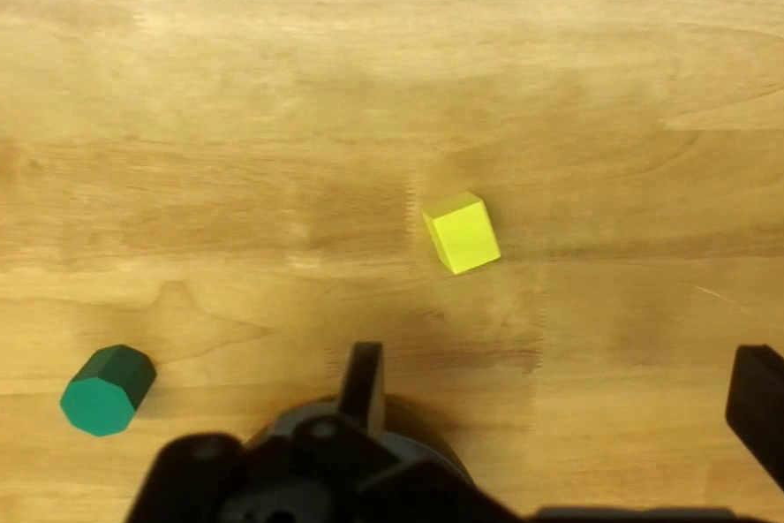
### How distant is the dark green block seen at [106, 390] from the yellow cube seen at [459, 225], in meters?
0.214

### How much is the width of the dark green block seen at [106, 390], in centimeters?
3.7

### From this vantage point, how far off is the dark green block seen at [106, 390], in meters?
0.357

